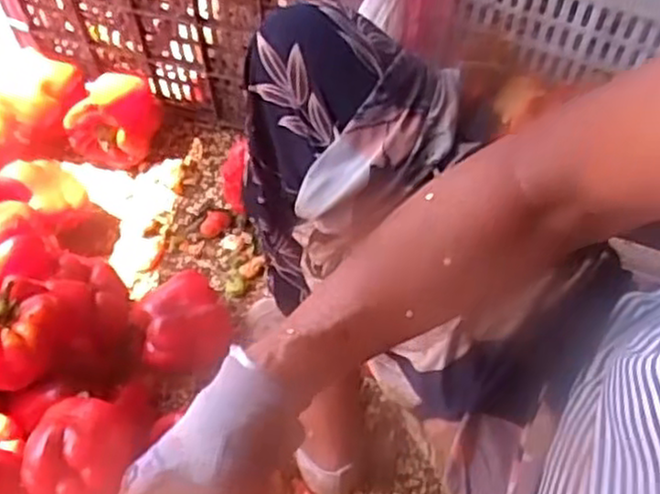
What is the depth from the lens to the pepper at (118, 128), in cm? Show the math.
Edges: (62, 122), (162, 122)
Real size across the line of sight ≈ 13.0 cm
Size in the image = 162 - 62 = 100 px
Focal length ≈ 730 px
Depth = focal length · real size / size in the image = 730 · 13.0 / 100 = 94.9 cm
